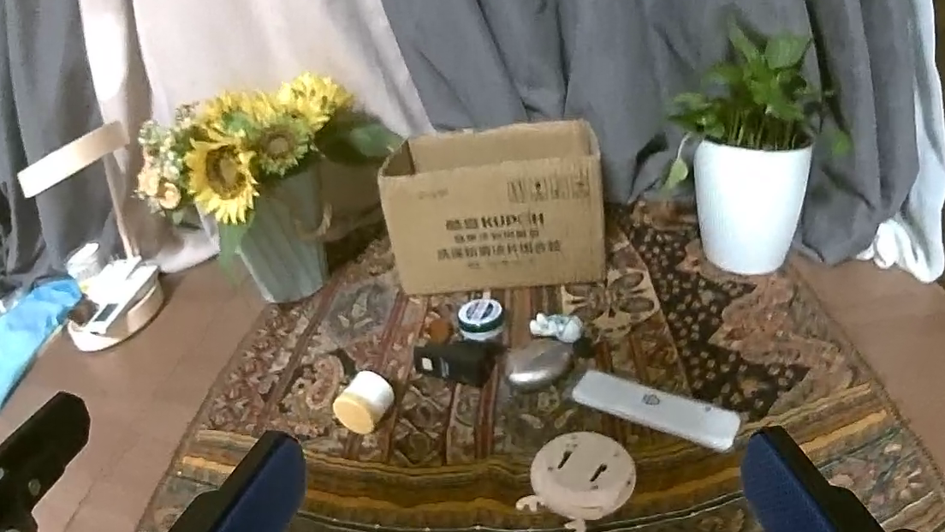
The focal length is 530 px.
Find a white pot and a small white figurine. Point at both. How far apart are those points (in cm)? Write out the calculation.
White pot: at (748, 196), depth ≈ 51.0 cm
Small white figurine: at (555, 327), depth ≈ 49.3 cm
Gap across the image ≈ 24.2 cm
Depth gap = 51.0 - 49.3 = 1.7 cm
Total distance = √(gap across the image² + depth gap²) = √(24.2² + 1.7²) = 24.3 cm
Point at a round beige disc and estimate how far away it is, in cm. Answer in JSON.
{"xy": [583, 475], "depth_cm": 32.5}
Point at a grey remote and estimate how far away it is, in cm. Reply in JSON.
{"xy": [655, 410], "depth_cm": 39.4}
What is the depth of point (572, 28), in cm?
60.7
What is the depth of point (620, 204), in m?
0.716
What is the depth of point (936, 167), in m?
0.464
